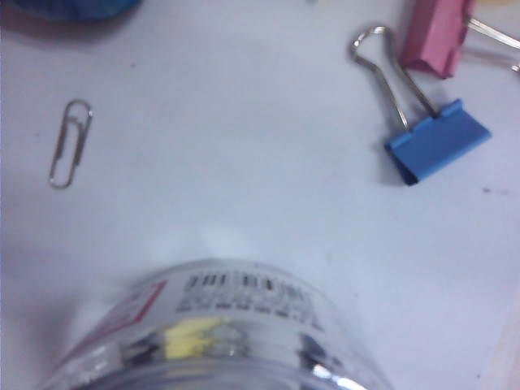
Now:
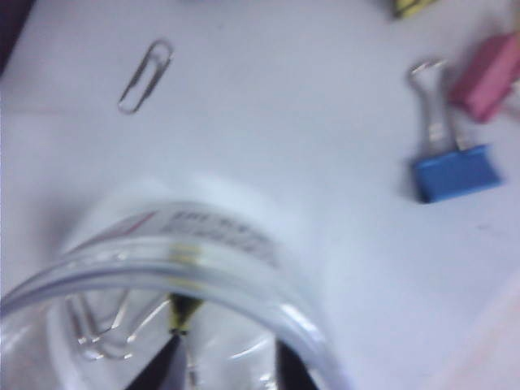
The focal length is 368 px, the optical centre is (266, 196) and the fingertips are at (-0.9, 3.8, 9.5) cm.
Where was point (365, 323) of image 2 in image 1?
[396, 337]
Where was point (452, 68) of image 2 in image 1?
[394, 30]
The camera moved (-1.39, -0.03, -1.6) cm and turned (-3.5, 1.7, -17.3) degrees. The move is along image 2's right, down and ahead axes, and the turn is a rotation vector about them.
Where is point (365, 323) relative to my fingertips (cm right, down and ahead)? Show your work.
Same point in image 1: (396, 337)
Lens distortion: small
Corrected for the turn = (396, 337) rotated by (3.5, -1.7, 17.3) degrees = (338, 340)
Disparity in x = 338 - 365 = -27 px
Pixels from centre = 338 - 266 = 72 px
Depth = (focal length * move right - pixels from centre * move ahead) / disparity = (368 * (-1.39) - 72 * (-1.6)) / (-27) = (-511.52 - (-115.2)) / (-27) = -396.32 / (-27) = 14.7 cm
Right of the camera = (x - centre x) * depth / focal length = (365 - 266) * 14.7 / 368 = 4.0 cm
Down from the camera = (y - centre y) * depth / focal length = (323 - 196) * 14.7 / 368 = 5.1 cm
Offset = (right, down, depth) - fingertips = (4.0, 5.1, 14.7) - (-0.9, 3.8, 9.5) = (4.9, 1.3, 5.2) cm
Is that point where the fingertips would close? no
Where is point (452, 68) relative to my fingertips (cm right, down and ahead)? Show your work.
Same point in image 1: (394, 30)
Lens distortion: small
Corrected for the turn = (394, 30) rotated by (3.5, -1.7, 17.3) degrees = (433, 50)
Disparity in x = 433 - 452 = -19 px
Pixels from centre = 433 - 266 = 167 px
Depth = (focal length * move right - pixels from centre * move ahead) / disparity = (368 * (-1.39) - 167 * (-1.6)) / (-19) = (-511.52 - (-267.2)) / (-19) = -244.32 / (-19) = 12.9 cm
Right of the camera = (x - centre x) * depth / focal length = (452 - 266) * 12.9 / 368 = 6.5 cm
Down from the camera = (y - centre y) * depth / focal length = (68 - 196) * 12.9 / 368 = -4.5 cm
Offset = (right, down, depth) - fingertips = (6.5, -4.5, 12.9) - (-0.9, 3.8, 9.5) = (7.4, -8.3, 3.4) cm
Is that point where the fingertips would close? no
